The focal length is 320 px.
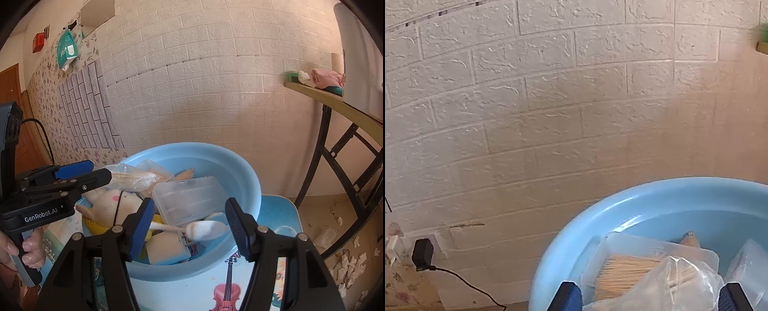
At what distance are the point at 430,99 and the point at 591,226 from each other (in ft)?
1.633

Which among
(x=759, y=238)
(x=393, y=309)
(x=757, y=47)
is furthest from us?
(x=393, y=309)

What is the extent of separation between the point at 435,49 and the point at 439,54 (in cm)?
1.5

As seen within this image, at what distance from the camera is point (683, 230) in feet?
0.888

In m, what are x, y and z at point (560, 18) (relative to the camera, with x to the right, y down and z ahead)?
(-0.040, -0.254, 0.549)

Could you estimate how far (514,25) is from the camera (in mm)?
548

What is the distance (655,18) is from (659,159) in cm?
30.8

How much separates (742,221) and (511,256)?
634mm

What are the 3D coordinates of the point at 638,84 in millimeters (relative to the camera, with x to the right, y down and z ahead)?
(119, -143, 613)

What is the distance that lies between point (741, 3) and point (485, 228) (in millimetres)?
759

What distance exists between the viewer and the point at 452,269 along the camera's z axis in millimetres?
771

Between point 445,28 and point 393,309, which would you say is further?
point 393,309

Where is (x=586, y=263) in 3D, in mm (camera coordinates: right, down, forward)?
(6, 77, 217)

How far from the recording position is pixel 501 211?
0.712 m

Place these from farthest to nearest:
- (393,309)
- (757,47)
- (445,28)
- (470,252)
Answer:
(393,309) → (470,252) → (757,47) → (445,28)

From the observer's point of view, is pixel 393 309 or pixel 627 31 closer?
pixel 627 31

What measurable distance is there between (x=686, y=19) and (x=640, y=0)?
0.325ft

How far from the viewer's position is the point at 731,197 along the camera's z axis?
0.261 meters

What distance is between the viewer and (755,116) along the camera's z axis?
0.652 meters

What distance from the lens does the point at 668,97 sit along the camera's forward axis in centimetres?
62.8

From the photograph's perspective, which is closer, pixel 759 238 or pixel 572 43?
pixel 759 238

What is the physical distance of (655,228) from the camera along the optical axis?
26.8cm

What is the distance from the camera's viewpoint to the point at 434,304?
829 millimetres
